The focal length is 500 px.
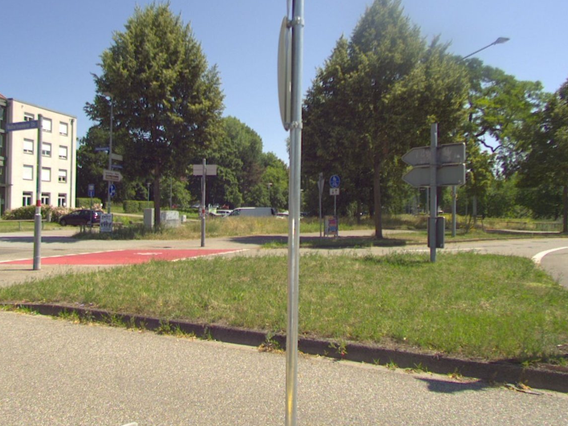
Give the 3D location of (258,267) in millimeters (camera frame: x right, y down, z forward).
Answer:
(-597, 1202, 11285)

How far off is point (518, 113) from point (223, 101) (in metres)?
30.3

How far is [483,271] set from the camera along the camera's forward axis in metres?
11.1

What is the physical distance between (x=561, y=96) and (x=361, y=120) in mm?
21173

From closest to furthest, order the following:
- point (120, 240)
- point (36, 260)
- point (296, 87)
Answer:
point (296, 87) < point (36, 260) < point (120, 240)

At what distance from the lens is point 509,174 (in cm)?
3934

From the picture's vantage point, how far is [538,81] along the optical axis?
38056 millimetres

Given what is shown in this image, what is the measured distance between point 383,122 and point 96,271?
51.2ft

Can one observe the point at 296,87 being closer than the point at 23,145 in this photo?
Yes

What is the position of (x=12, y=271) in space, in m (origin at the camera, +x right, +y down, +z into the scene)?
(-6.20, 1.31, 10.65)

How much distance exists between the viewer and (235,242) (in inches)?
894

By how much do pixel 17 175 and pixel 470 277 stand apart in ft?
161

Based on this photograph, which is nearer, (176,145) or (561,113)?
(176,145)

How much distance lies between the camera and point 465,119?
23959mm

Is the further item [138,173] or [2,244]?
[138,173]

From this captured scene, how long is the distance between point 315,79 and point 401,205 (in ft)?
171

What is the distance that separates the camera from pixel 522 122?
1632 inches

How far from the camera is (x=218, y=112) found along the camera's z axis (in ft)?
85.3

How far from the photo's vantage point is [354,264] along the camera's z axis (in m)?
12.1

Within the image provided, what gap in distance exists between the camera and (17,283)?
352 inches

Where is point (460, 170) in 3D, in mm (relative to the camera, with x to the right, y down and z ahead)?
(4116, -1005, 12538)

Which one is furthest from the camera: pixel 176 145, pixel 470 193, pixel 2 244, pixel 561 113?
pixel 561 113

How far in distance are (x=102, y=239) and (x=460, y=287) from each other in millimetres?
17617
